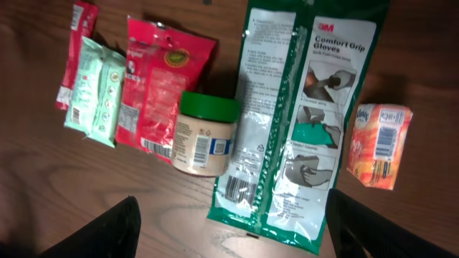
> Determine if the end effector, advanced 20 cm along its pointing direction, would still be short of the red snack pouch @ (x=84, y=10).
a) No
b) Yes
b
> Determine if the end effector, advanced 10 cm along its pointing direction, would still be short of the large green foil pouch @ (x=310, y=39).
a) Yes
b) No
a
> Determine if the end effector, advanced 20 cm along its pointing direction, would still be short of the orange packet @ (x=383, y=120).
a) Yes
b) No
b
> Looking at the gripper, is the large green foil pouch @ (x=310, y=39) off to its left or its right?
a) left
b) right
b
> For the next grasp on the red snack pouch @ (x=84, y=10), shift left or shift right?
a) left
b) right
a
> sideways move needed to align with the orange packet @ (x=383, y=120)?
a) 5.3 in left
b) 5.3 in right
b
